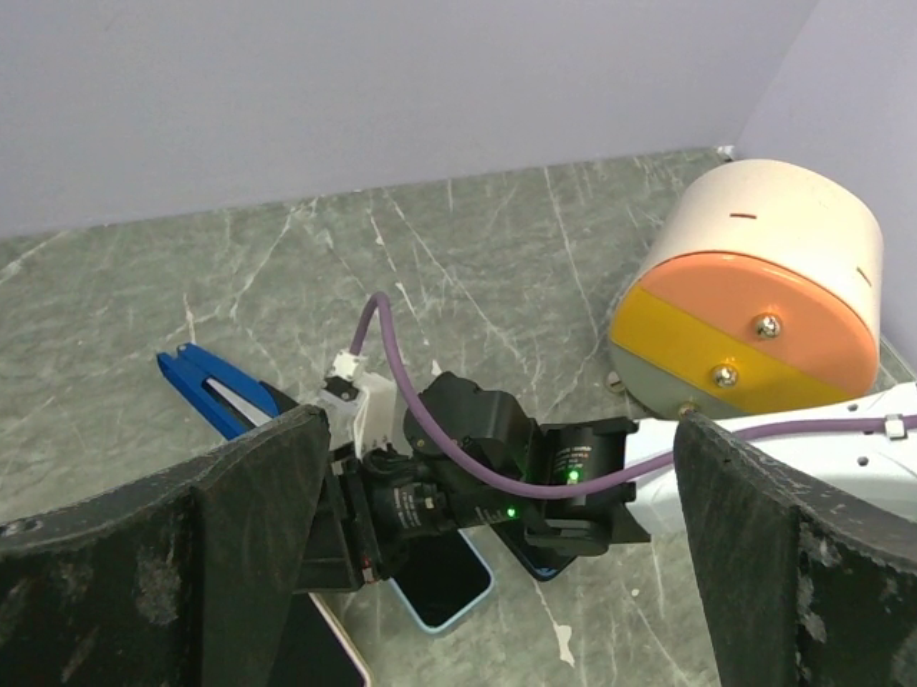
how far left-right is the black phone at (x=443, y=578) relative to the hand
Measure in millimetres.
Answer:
left: 64 millimeters
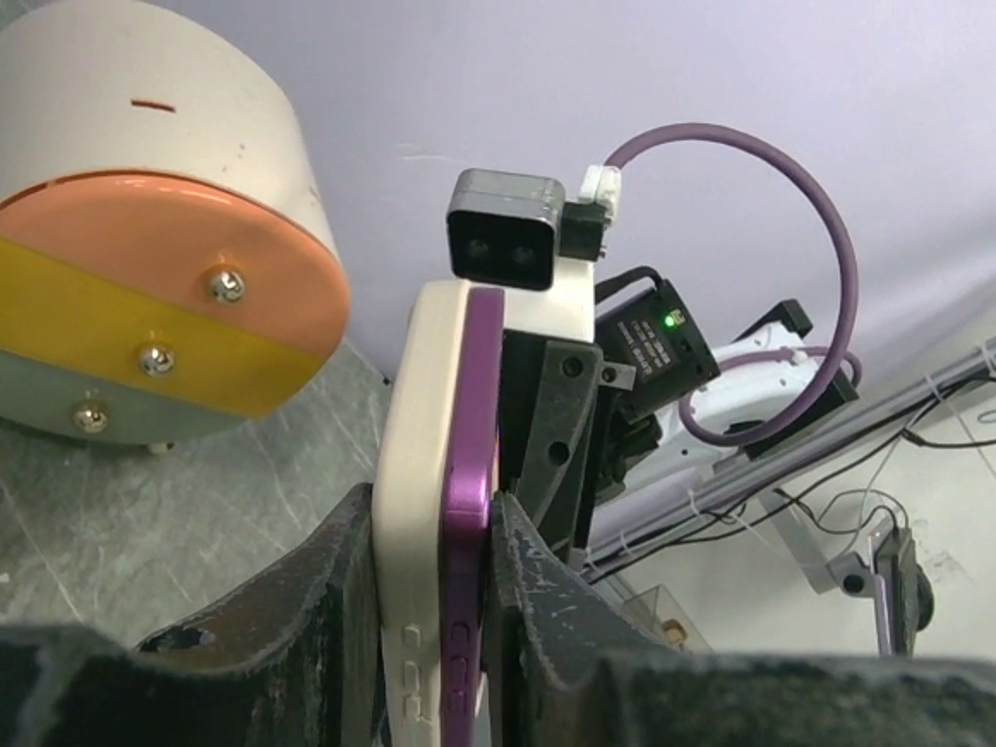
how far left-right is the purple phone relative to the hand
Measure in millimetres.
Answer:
right: 8 millimeters
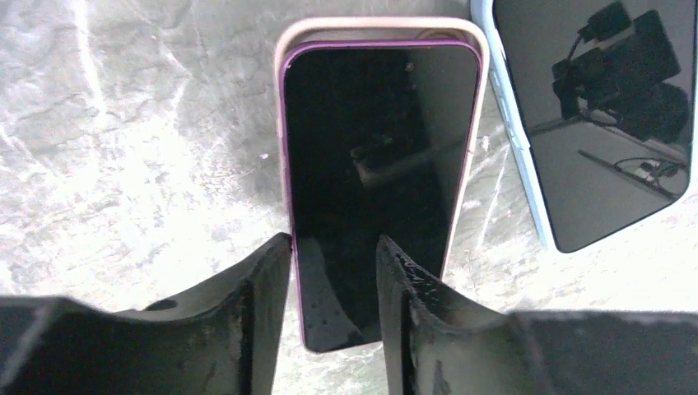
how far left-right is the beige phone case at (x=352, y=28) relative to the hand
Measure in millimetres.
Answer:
right: 7 millimeters
